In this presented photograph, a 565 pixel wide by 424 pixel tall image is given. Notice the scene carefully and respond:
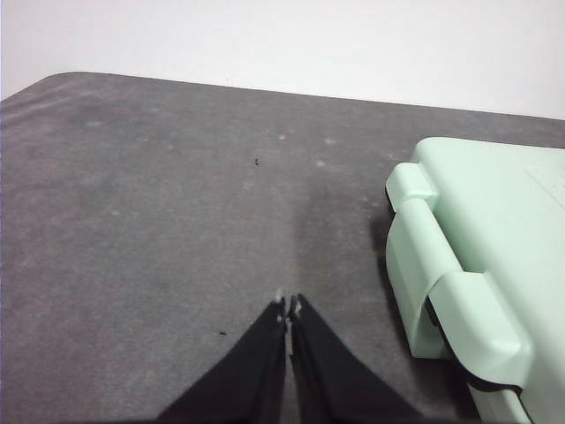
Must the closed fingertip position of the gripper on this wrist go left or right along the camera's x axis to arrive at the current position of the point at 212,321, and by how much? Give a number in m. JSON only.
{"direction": "left", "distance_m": 0.051}

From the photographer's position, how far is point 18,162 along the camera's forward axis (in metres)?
0.406

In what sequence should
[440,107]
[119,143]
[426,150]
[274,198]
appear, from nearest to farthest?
1. [426,150]
2. [274,198]
3. [119,143]
4. [440,107]

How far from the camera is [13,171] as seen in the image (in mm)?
391

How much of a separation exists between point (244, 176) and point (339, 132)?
0.190 m

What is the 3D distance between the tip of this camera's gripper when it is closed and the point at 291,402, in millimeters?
126

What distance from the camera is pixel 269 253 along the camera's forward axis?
0.328m

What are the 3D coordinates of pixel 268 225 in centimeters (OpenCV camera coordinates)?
(-1.8, 1.2, 35.8)

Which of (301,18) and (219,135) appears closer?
(219,135)

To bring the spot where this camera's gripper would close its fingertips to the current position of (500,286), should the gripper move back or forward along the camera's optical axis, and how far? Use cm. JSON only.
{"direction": "forward", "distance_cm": 7.1}

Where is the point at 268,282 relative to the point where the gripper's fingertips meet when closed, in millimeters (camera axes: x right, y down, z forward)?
(-16, 23, 176)

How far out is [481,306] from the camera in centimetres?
18.6

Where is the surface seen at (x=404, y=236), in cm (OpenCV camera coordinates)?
(7.5, 1.6, 26.1)

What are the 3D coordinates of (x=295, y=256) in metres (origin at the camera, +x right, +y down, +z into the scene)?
(0.005, 0.036, 0.326)

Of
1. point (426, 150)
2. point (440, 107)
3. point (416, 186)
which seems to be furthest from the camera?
point (440, 107)

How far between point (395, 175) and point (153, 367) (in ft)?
0.692

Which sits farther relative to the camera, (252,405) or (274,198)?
(274,198)

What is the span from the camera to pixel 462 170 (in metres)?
0.289

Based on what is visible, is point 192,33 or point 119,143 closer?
point 119,143

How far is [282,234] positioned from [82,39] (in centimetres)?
52.6

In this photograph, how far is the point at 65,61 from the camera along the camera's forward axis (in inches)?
26.01

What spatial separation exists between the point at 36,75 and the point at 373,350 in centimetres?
70.8

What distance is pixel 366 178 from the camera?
45.2cm

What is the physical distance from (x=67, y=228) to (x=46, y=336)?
110mm

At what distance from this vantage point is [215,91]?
659 mm

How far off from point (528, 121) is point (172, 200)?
2.034 ft

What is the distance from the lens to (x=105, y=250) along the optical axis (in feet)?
1.017
